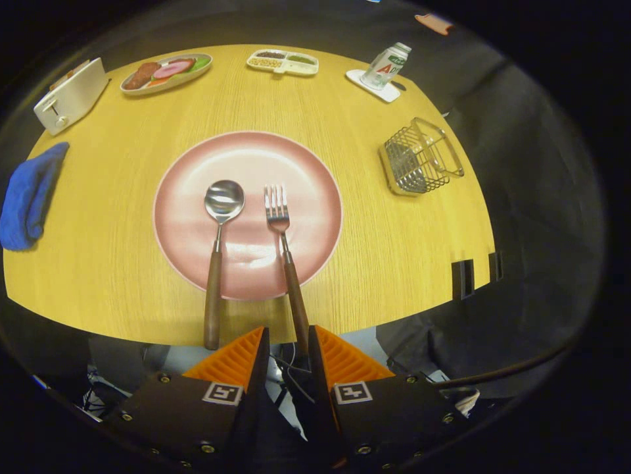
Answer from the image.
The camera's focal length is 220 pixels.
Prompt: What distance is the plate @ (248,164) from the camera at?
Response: That's 238 millimetres.

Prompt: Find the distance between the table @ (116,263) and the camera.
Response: Roughly 164 millimetres from the viewpoint.

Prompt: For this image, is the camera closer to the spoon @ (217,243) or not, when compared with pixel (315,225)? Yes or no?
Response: Yes

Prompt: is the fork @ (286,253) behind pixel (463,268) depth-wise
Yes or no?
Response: No

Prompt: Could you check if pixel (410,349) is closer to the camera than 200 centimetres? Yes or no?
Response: Yes

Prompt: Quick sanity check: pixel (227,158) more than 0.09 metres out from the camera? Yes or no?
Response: Yes

